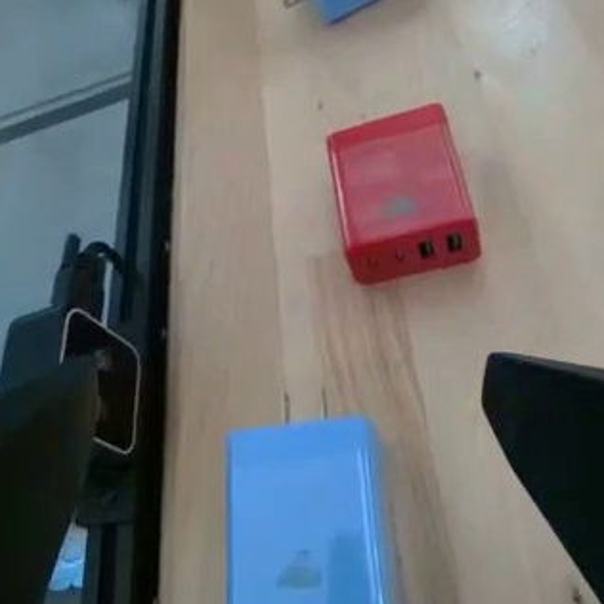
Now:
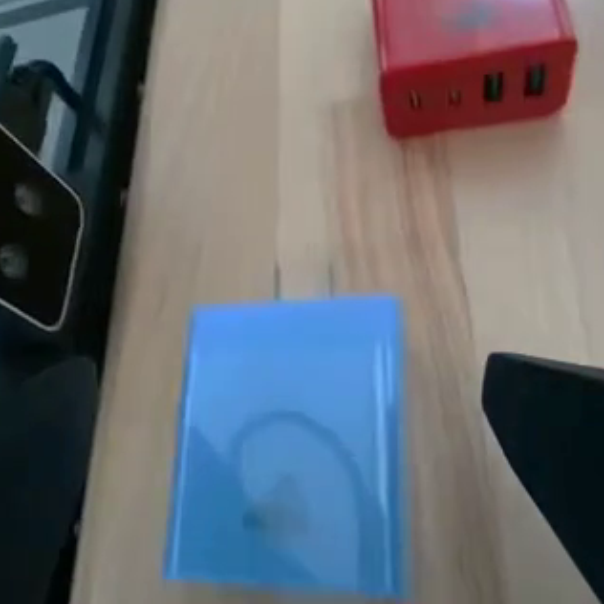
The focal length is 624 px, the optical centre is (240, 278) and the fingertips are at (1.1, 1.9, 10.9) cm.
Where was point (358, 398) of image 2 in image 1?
[350, 492]
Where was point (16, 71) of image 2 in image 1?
[81, 258]
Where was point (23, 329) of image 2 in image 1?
[108, 456]
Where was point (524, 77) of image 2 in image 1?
[447, 242]
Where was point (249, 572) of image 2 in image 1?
out of view
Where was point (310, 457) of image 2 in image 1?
[323, 536]
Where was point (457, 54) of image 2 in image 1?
[398, 232]
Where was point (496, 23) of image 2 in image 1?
[421, 209]
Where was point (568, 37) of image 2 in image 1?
[471, 217]
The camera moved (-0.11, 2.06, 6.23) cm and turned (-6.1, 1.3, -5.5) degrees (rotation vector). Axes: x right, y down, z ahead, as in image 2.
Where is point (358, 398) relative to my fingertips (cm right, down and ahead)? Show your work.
In image 1: (350, 492)
Lens distortion: small
With the camera's turn undone = (350, 492) rotated by (6.1, -1.3, 5.5) degrees = (315, 428)
Parallax in x = 315 - 358 = -43 px
Pixels from centre = 315 - 240 = 75 px
Depth = (focal length * move right - pixels from centre * move ahead) / parallax = (624 * (-0.11) - 75 * 6.23) / (-43) = (-68.64 - 467.25) / (-43) = -535.89 / (-43) = 12.5 cm
Right of the camera = (x - centre x) * depth / focal length = (358 - 240) * 12.5 / 624 = 2.4 cm
Down from the camera = (y - centre y) * depth / focal length = (398 - 278) * 12.5 / 624 = 2.4 cm
From the fingertips = (right, down, depth) - fingertips = (2.4, 2.4, 12.5) - (1.1, 1.9, 10.9) = (1.3, 0.5, 1.6) cm
Between the fingers? maybe
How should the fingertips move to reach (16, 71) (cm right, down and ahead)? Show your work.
In image 1: (81, 258)
Lens distortion: small
With the camera's turn undone = (81, 258) rotated by (6.1, -1.3, 5.5) degrees = (70, 175)
Parallax in y = 175 - 71 = 104 px
Pixels from centre = 175 - 278 = -103 px
Depth = (focal length * move down - pixels from centre * move ahead) / parallax = (624 * 2.06 - (-103) * 6.23) / 104 = (1285.44 - (-641.69)) / 104 = 1927.13 / 104 = 18.5 cm
Right of the camera = (x - centre x) * depth / focal length = (16 - 240) * 18.5 / 624 = -6.6 cm
Down from the camera = (y - centre y) * depth / focal length = (71 - 278) * 18.5 / 624 = -6.1 cm
From the fingertips = (right, down, depth) - fingertips = (-6.6, -6.1, 18.5) - (1.1, 1.9, 10.9) = (-7.7, -8.0, 7.6) cm
Between the fingers? no
